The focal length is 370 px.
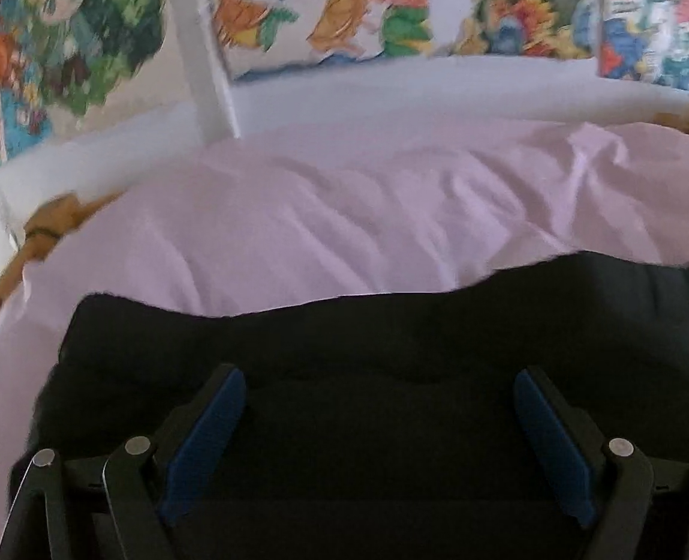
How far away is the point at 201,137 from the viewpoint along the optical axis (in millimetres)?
445

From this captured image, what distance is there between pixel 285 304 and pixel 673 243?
36.7cm

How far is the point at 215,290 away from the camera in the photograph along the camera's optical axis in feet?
0.825

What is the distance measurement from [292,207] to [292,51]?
0.226 m

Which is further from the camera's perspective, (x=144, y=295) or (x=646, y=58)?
(x=646, y=58)

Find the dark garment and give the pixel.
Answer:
(405, 343)

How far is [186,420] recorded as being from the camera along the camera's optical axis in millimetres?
85

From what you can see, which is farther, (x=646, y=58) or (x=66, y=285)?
(x=646, y=58)

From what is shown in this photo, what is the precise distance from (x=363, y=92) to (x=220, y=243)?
28.4cm

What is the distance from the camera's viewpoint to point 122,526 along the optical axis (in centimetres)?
4.8

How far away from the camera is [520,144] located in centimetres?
36.5

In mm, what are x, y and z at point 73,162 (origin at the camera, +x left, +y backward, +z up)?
(418, -430, 171)

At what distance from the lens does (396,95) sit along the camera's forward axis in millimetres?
431

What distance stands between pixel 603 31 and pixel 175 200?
1.992 ft

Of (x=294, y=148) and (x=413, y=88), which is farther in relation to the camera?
(x=413, y=88)

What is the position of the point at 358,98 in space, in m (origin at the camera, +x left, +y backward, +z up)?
(-0.015, -0.432, 0.232)

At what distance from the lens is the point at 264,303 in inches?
9.85

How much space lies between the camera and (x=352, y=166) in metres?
0.328
